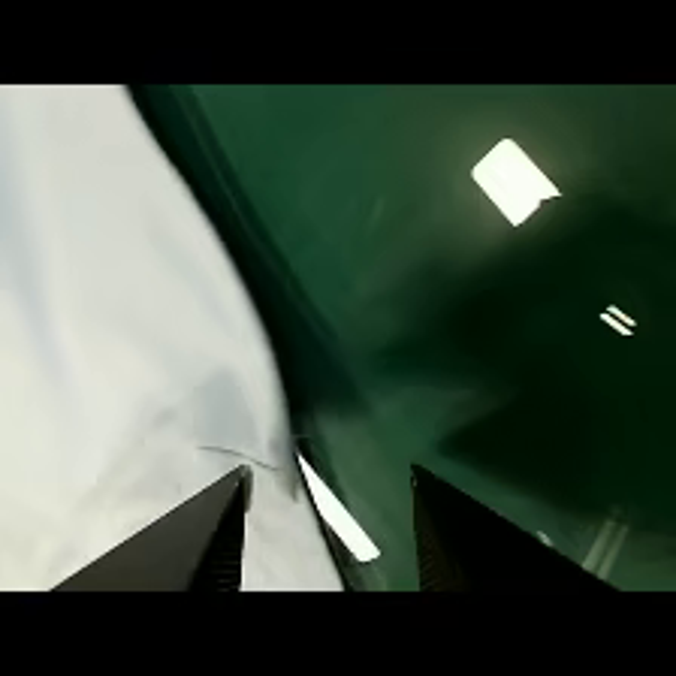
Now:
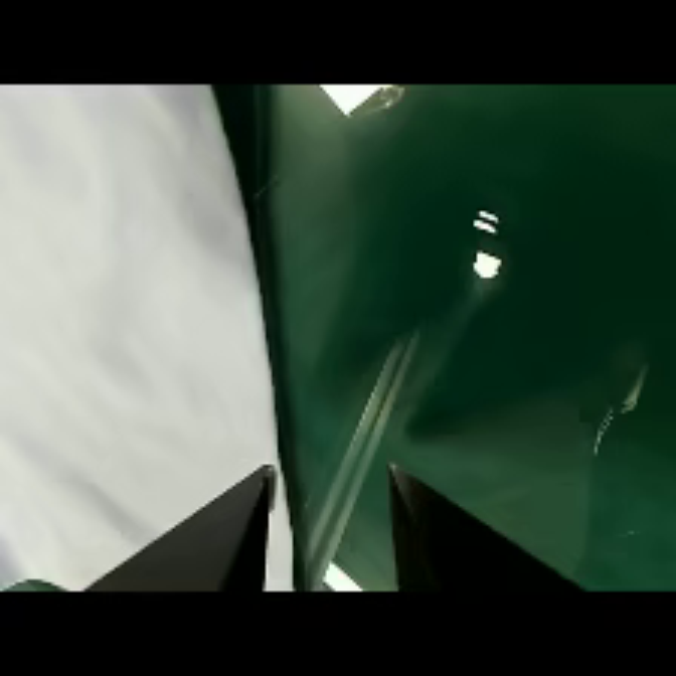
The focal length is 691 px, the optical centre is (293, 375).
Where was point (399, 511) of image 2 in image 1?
on the gripper
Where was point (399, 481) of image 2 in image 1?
on the gripper
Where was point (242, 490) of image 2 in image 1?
on the gripper
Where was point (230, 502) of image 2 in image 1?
on the gripper
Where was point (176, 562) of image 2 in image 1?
on the gripper
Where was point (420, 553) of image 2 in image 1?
on the gripper
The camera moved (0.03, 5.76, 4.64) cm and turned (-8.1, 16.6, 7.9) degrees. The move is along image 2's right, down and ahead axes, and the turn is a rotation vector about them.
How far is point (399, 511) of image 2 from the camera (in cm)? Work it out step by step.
Same point in image 1: it moves with the camera, so can't triangulate
Depth ~ 17.3 cm
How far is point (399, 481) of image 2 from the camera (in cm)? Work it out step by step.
Same point in image 1: it moves with the camera, so can't triangulate
Depth ~ 17.9 cm
